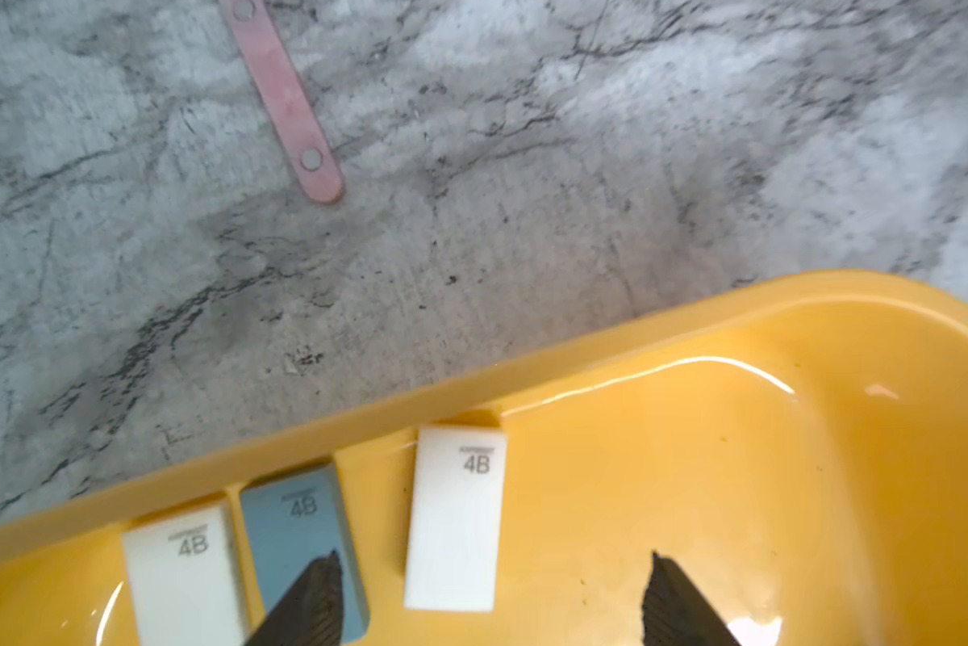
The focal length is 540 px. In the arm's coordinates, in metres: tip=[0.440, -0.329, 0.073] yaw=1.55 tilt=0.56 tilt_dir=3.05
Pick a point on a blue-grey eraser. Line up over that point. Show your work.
Blue-grey eraser: at (298, 530)
Going straight down, the gripper lands at: (473, 497)
Gap right in the image ≈ -0.046 m
Gap up in the image ≈ -0.008 m
Image right, in the arm's axes = (cos(yaw), sin(yaw)) = (cos(1.55), sin(1.55)) = (0.021, 1.000)
Image up, in the arm's axes = (-sin(yaw), cos(yaw)) = (-1.000, 0.021)
Move = gap right · image right + gap up · image up = -0.046 · (0.021, 1.000) + (-0.008) · (-1.000, 0.021) = (0.007, -0.046) m
Goal = tip + move = (0.440, -0.329) + (0.007, -0.046) = (0.447, -0.375) m
Distance to move = √(0.007² + (-0.046)²) = 0.047 m
Lined up before the move (within 0.02 m)? 0.047 ≥ 0.02, so no
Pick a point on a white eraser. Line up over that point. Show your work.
White eraser: at (456, 518)
Going straight down, the gripper lands at: (473, 497)
Gap right in the image ≈ -0.004 m
Gap up in the image ≈ -0.006 m
Image right, in the arm's axes = (cos(yaw), sin(yaw)) = (cos(1.55), sin(1.55)) = (0.021, 1.000)
Image up, in the arm's axes = (-sin(yaw), cos(yaw)) = (-1.000, 0.021)
Move = gap right · image right + gap up · image up = -0.004 · (0.021, 1.000) + (-0.006) · (-1.000, 0.021) = (0.006, -0.004) m
Goal = tip + move = (0.440, -0.329) + (0.006, -0.004) = (0.446, -0.333) m
Distance to move = √(0.006² + (-0.004)²) = 0.007 m
Lined up before the move (within 0.02 m)? 0.007 < 0.02, so yes
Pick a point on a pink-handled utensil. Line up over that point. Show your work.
Pink-handled utensil: at (239, 1)
Going straight down, the gripper lands at: (473, 497)
Gap right in the image ≈ -0.066 m
Gap up in the image ≈ 0.128 m
Image right, in the arm's axes = (cos(yaw), sin(yaw)) = (cos(1.55), sin(1.55)) = (0.021, 1.000)
Image up, in the arm's axes = (-sin(yaw), cos(yaw)) = (-1.000, 0.021)
Move = gap right · image right + gap up · image up = -0.066 · (0.021, 1.000) + 0.128 · (-1.000, 0.021) = (-0.129, -0.063) m
Goal = tip + move = (0.440, -0.329) + (-0.129, -0.063) = (0.311, -0.392) m
Distance to move = √((-0.129)² + (-0.063)²) = 0.144 m
Lined up before the move (within 0.02 m)? 0.144 ≥ 0.02, so no
